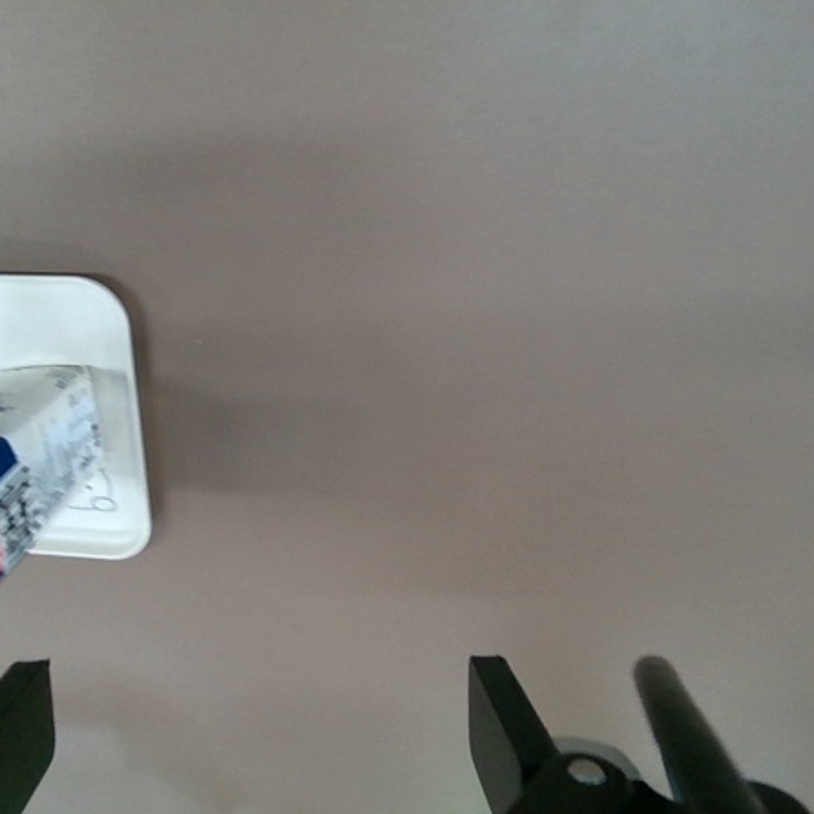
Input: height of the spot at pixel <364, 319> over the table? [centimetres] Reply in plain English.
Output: Relative to the table, the height of the spot at pixel <364, 319> is 0.0cm.
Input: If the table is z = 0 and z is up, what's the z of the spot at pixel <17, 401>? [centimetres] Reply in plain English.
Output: The spot at pixel <17, 401> is 6.7cm above the table.
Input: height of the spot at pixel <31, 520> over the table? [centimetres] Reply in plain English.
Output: Measured up from the table, the spot at pixel <31, 520> is at 11.4cm.
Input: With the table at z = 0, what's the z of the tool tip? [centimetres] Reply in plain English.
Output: The fingertips are 31.1cm off the table.
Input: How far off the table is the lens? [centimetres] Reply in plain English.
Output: The lens's height over the table is 43.1cm.
